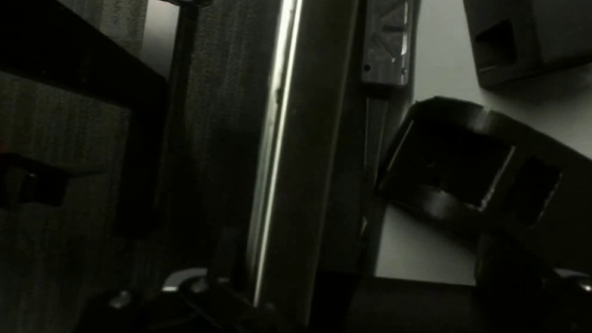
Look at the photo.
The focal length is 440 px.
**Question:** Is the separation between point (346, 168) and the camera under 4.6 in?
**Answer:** No

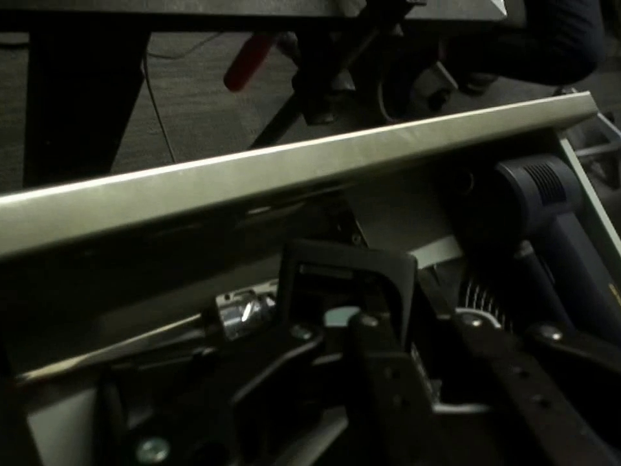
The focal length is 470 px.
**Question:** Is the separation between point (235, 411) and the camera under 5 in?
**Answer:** Yes

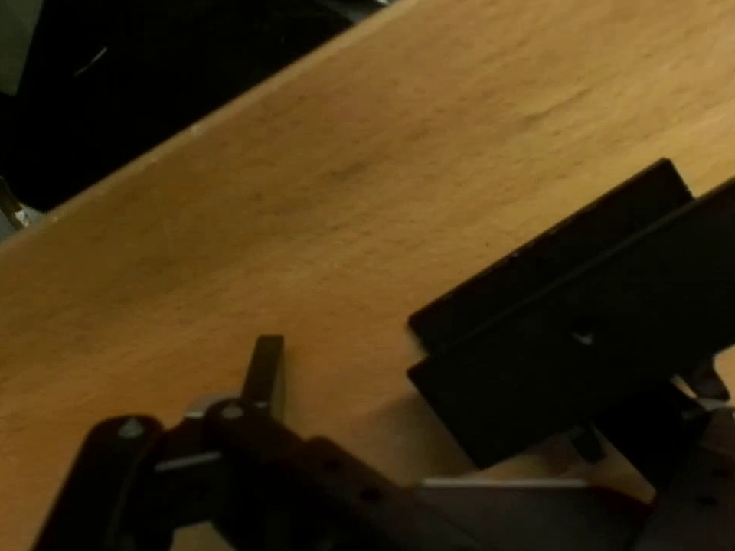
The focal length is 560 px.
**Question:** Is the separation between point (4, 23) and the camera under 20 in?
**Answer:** Yes

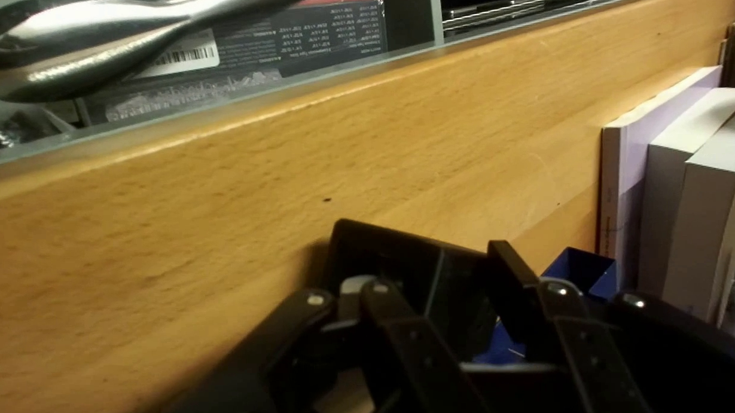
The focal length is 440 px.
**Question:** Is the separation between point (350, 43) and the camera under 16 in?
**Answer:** Yes

